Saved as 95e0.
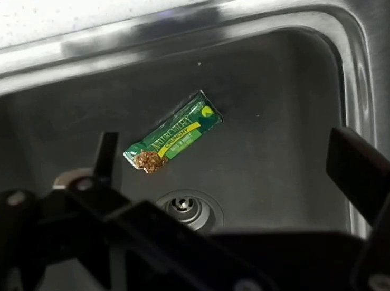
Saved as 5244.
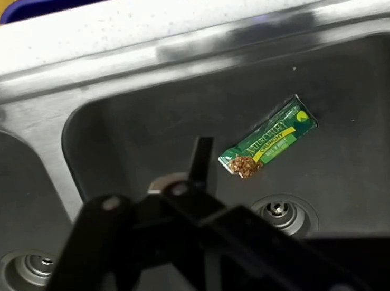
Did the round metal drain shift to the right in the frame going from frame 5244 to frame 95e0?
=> no
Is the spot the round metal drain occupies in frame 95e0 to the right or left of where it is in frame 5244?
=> left
